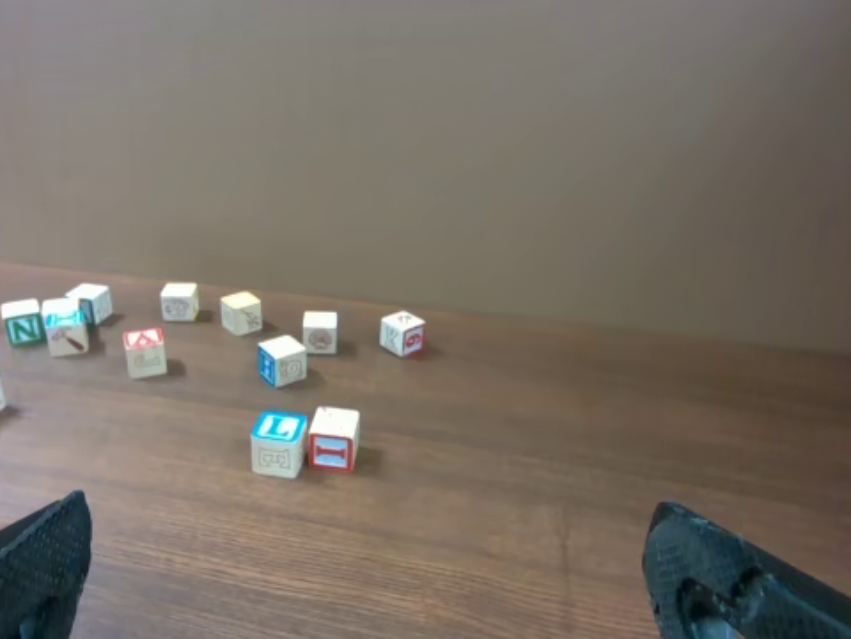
From the camera's point of view, which is nearer: the red-faced cube near (332, 446) or the blue-lettered cube near (281, 355)? The red-faced cube.
What depth does the camera see the green-faced cube near (22, 316) at? Roughly is fine. Roughly 20 inches.
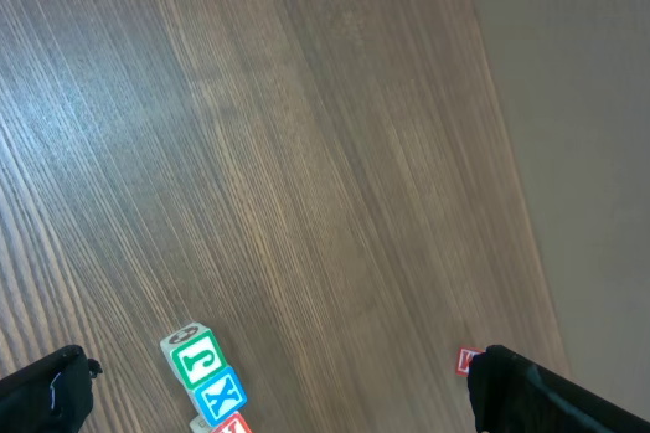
What depth does the camera see the green-faced cube near (191, 349) at? Roughly is fine. Roughly 10 inches.
